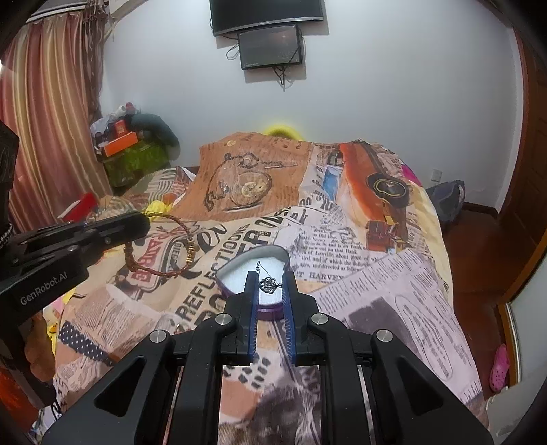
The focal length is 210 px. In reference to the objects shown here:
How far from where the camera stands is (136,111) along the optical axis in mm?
1312

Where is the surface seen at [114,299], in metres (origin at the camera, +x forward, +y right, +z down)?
(0.257, -0.242, 0.116)

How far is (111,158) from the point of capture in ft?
4.180

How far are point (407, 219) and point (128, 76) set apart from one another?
230.4 cm

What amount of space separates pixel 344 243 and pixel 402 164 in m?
0.541

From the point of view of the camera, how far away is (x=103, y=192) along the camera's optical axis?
1.451 metres

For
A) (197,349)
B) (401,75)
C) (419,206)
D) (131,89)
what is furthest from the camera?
(131,89)

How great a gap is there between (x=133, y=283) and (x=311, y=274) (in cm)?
28.9

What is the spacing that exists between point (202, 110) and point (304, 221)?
1.424 meters

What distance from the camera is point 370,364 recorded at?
0.195 feet

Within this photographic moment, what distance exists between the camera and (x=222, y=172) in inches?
25.59

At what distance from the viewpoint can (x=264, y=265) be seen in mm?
285

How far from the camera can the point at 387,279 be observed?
25.2 cm

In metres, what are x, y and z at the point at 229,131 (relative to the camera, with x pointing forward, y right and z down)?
(1.477, -0.283, -0.715)

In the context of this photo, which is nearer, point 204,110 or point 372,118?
point 372,118

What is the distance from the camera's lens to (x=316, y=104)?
1200 mm

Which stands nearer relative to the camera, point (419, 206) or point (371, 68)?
point (419, 206)

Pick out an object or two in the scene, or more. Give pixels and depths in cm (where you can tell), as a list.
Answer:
- purple heart-shaped box [274,313]: 22.9 cm
- bracelet [161,246]
- small silver pendant [268,284]
- orange box [123,140]: 120.2 cm
- printed newspaper-pattern quilt [376,301]: 22.7 cm
